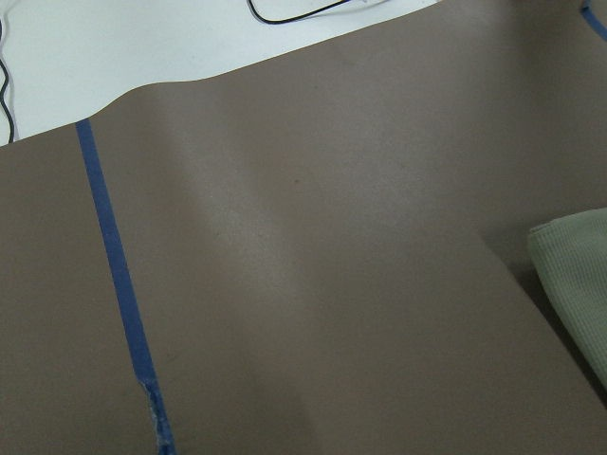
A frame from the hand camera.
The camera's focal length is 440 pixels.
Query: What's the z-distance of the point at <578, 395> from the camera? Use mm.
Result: 220
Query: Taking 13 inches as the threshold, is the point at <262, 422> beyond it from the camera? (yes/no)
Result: No.
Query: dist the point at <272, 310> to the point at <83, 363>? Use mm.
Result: 105
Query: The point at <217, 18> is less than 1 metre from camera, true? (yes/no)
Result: Yes.
